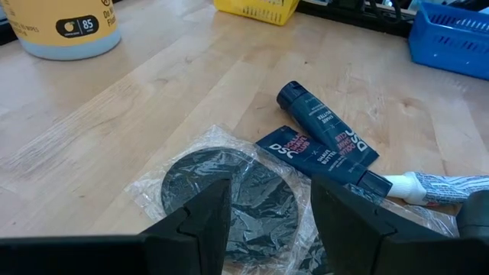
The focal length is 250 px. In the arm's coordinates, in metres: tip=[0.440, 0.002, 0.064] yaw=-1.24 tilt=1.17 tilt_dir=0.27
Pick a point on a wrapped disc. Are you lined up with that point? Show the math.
Wrapped disc: at (262, 202)
Going straight down, the gripper lands at: (252, 237)
Error right in the image ≈ 0.007 m
Error up in the image ≈ 0.022 m
Image right, in the arm's axes = (cos(yaw), sin(yaw)) = (cos(-1.24), sin(-1.24)) = (0.325, -0.946)
Image up, in the arm's axes = (-sin(yaw), cos(yaw)) = (0.946, 0.325)
Move = error right · image right + error up · image up = 0.007 · (0.325, -0.946) + 0.022 · (0.946, 0.325) = (0.023, 0.001) m
Target = tip + move = (0.440, 0.002) + (0.023, 0.001) = (0.463, 0.003) m
Length of the move = √(0.023² + 0.001²) = 0.023 m
Lined up (within 0.02 m)? 0.023 ≥ 0.02, so no
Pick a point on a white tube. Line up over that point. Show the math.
White tube: at (435, 187)
Going straight down, the gripper lands at: (252, 237)
Error right in the image ≈ 0.135 m
Error up in the image ≈ 0.041 m
Image right, in the arm's axes = (cos(yaw), sin(yaw)) = (cos(-1.24), sin(-1.24)) = (0.325, -0.946)
Image up, in the arm's axes = (-sin(yaw), cos(yaw)) = (0.946, 0.325)
Move = error right · image right + error up · image up = 0.135 · (0.325, -0.946) + 0.041 · (0.946, 0.325) = (0.083, -0.114) m
Target = tip + move = (0.440, 0.002) + (0.083, -0.114) = (0.523, -0.112) m
Length of the move = √(0.083² + (-0.114)²) = 0.141 m
Lined up already (within 0.02 m)? 0.141 ≥ 0.02, so no
